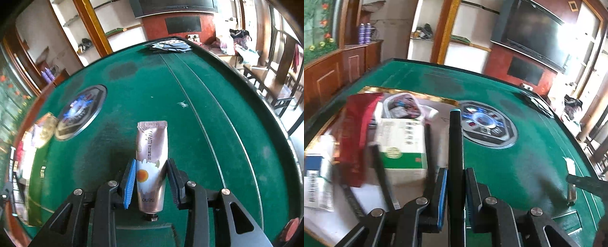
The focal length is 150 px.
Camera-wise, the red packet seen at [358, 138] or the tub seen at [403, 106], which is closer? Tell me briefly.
The red packet, by the look of it.
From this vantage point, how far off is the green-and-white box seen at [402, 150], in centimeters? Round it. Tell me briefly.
Roughly 18 cm from the viewpoint.
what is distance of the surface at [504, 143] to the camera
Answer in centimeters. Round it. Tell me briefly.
About 32 cm.
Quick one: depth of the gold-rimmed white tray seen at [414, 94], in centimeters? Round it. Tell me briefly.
I'd estimate 32 cm.
